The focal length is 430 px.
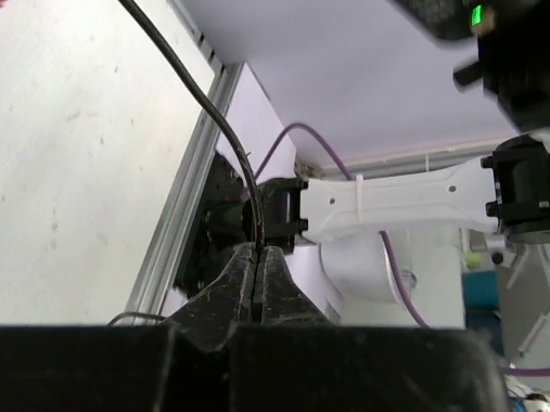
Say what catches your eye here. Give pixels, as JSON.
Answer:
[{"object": "thin black cable", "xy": [171, 62]}]

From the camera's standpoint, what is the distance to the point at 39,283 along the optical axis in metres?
0.344

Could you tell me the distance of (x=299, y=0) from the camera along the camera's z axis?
0.590 m

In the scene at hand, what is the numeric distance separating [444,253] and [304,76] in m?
2.091

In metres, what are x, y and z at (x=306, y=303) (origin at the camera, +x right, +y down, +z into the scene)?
(0.007, 0.021, 0.094)

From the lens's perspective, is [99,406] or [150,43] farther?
[150,43]

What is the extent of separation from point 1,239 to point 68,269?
0.064 meters

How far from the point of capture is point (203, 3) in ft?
1.999

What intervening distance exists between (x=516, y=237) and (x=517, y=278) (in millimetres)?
517

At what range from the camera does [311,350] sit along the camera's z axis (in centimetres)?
3.3

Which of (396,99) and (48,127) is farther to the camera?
(396,99)

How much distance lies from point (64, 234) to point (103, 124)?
12.0 centimetres

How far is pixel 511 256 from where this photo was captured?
2.821 feet

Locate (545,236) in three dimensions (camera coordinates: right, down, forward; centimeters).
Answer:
(23.8, 2.7, 37.0)

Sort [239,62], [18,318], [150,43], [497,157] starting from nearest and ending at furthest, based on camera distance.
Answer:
[18,318] → [497,157] → [150,43] → [239,62]

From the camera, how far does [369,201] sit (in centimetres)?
44.7

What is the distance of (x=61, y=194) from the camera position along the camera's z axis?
371 mm

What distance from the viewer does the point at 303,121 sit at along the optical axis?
2.635ft
